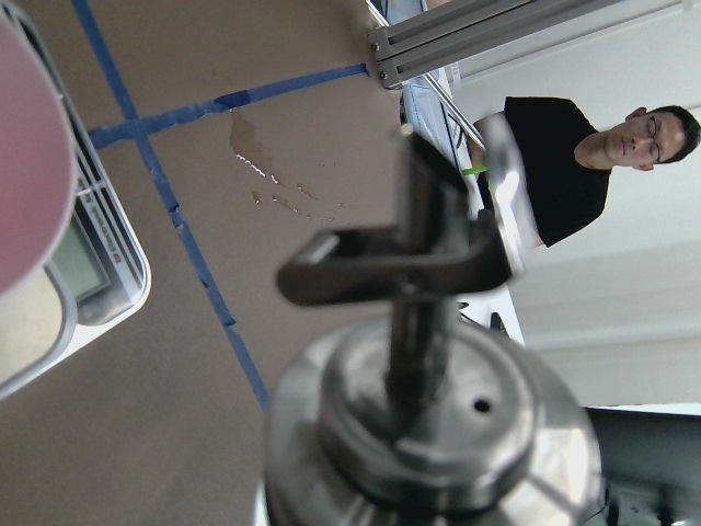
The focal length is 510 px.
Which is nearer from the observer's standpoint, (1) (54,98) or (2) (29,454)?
(1) (54,98)

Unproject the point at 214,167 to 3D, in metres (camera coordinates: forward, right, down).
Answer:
(0.338, -0.092, -0.063)

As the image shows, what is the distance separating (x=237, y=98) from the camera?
1.216 feet

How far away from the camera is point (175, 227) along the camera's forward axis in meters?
0.301

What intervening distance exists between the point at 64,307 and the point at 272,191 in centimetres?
21.0

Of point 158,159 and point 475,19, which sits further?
point 475,19

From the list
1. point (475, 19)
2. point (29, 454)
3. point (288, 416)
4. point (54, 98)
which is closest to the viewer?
point (54, 98)

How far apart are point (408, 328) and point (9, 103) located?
11.0 cm

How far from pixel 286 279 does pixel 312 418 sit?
43 mm

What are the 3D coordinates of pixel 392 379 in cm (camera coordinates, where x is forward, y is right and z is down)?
(14.7, 1.2, 3.4)

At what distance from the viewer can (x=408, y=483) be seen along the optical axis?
0.425 ft

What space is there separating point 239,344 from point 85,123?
0.156 meters

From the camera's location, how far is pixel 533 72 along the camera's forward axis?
7.521 ft

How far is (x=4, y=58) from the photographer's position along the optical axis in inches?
4.44

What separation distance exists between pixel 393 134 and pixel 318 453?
0.518 metres

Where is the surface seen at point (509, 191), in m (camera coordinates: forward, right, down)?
(0.127, 0.040, -0.018)

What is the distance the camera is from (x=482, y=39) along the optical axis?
0.536 m

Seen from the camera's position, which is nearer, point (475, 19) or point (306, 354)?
point (306, 354)

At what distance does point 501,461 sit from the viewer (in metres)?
0.131

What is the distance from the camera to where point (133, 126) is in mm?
286

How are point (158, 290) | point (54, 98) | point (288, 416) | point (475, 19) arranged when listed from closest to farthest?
point (54, 98) < point (288, 416) < point (158, 290) < point (475, 19)

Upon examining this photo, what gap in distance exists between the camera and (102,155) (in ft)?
0.872

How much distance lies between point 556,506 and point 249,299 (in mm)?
250
